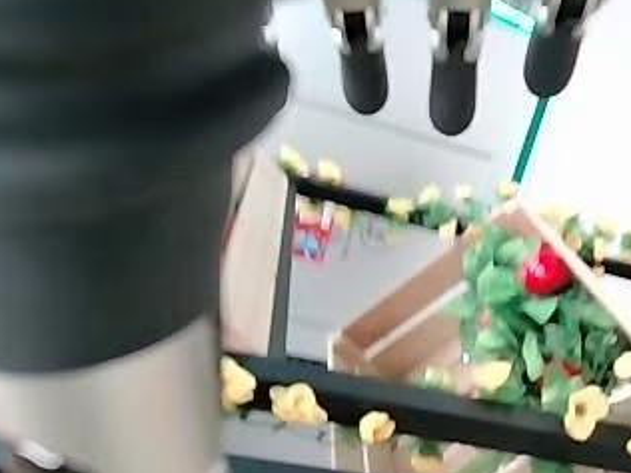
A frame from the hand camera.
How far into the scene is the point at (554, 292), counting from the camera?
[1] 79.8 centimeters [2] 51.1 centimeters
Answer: 1
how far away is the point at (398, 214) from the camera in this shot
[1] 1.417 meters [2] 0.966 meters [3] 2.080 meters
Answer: 2
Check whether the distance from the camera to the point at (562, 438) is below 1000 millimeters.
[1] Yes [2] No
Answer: 1
